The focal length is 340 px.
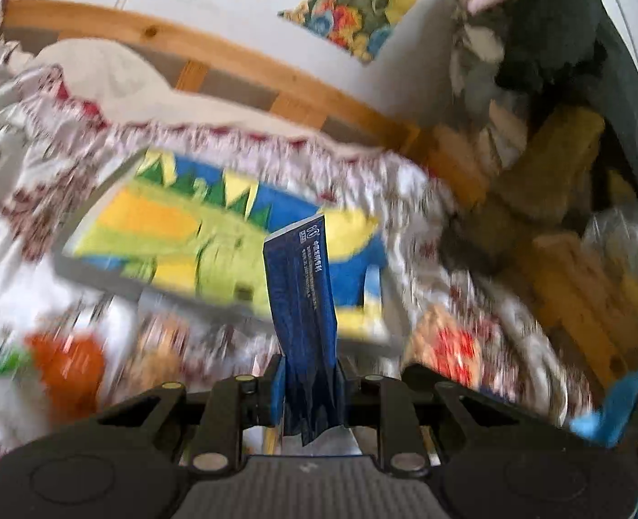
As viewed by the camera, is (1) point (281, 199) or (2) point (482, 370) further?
(1) point (281, 199)

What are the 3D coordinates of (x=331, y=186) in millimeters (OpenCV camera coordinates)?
(22, -124, 564)

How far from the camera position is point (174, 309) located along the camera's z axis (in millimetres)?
240

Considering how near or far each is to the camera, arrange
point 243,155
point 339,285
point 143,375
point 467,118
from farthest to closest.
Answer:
point 467,118, point 243,155, point 339,285, point 143,375

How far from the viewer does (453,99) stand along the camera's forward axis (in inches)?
26.44

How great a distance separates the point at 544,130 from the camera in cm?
40.3

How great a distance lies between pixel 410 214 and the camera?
55.8 centimetres

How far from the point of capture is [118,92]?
1.407 ft

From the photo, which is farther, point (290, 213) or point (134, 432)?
point (290, 213)

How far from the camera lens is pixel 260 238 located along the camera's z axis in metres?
0.416

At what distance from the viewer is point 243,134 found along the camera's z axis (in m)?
0.524

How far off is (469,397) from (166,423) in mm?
80

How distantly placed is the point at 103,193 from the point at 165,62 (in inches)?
12.83

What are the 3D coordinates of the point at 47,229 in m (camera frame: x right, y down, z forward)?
(-0.265, -0.035, 0.249)

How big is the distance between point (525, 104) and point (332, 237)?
1.356 ft

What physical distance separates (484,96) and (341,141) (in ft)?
1.056

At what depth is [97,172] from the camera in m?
0.347

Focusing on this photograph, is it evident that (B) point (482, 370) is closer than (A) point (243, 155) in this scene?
Yes

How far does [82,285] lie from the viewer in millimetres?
241

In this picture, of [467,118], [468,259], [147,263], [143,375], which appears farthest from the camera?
[467,118]

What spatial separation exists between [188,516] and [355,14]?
0.781 metres

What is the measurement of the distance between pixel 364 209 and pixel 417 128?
0.328 meters

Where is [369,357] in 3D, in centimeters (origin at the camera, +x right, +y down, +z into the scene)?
(5.1, 9.7, 32.4)
